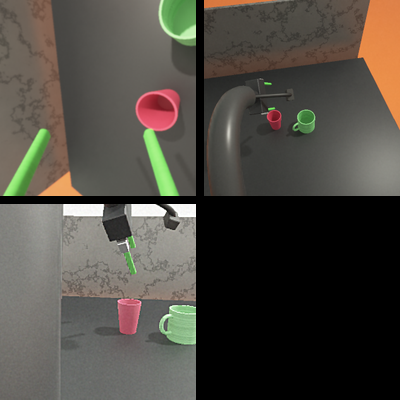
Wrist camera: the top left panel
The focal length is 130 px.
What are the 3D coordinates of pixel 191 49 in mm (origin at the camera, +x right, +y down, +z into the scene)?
(173, -91, 225)

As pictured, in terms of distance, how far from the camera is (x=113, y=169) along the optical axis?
43.1 cm

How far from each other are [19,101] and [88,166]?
1.258 ft

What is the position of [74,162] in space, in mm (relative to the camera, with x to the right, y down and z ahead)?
(-110, 304, 598)

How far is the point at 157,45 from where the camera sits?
0.262 m

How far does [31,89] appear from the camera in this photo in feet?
1.810

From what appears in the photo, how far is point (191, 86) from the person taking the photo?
236 millimetres

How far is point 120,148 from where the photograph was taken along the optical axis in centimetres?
39.0

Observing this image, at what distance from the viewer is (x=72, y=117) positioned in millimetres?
527

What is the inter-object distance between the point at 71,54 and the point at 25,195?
67.3 centimetres

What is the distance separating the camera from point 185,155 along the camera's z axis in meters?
0.267

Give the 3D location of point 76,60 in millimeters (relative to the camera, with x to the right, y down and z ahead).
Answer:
(-69, -126, 437)

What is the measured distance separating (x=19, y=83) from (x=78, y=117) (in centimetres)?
26.0

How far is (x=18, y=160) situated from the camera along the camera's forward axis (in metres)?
0.556

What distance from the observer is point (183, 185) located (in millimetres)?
282
